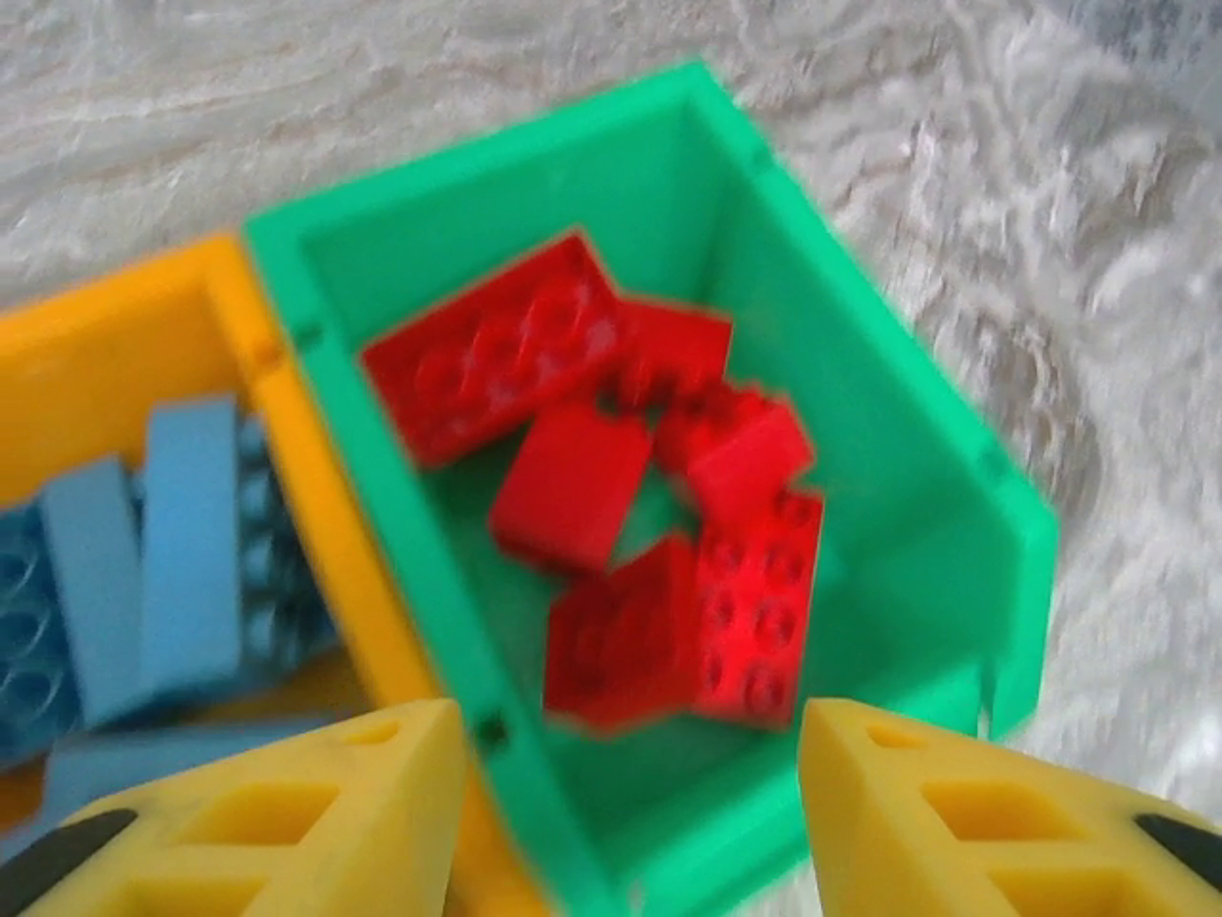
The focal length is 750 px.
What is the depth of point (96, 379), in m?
0.168
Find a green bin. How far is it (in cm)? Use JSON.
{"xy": [676, 816], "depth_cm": 16.6}
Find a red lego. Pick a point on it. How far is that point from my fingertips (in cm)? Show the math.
Where the fingertips would meet: at (630, 741), depth ≈ 9.3 cm
Red lego: at (537, 333), depth ≈ 19.1 cm
Forward = object depth - fingertip depth = 19.1 - 9.3 = 9.8 cm
Right of the fingertips ≈ -2.2 cm
Down from the fingertips ≈ -6.7 cm
Straight-line distance = √(forward² + right² + down²) = √(9.8² + (-2.2)² + (-6.7)²) = 12.1 cm
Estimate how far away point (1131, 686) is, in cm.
21.7
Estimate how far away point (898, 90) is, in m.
0.296
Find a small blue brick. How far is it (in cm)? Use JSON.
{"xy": [86, 501], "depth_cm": 18.5}
